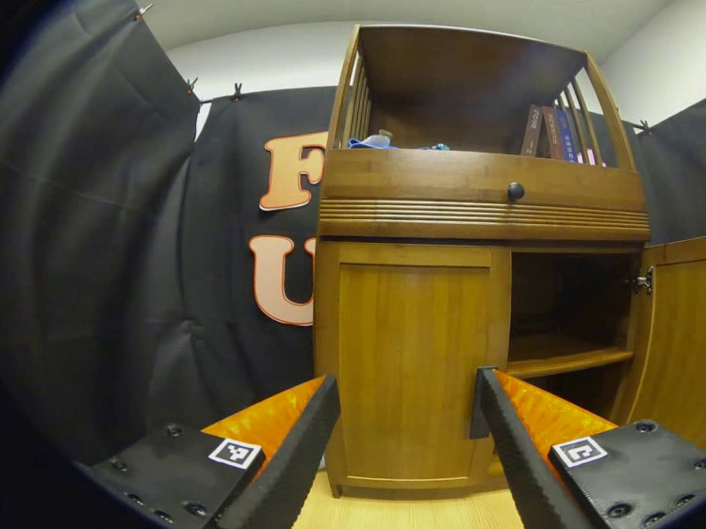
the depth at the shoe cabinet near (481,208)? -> 37cm
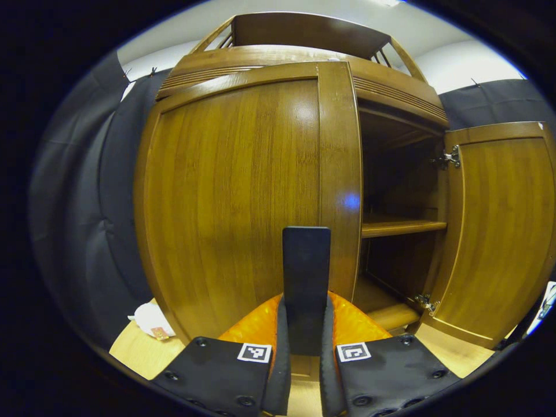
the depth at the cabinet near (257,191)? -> 18cm
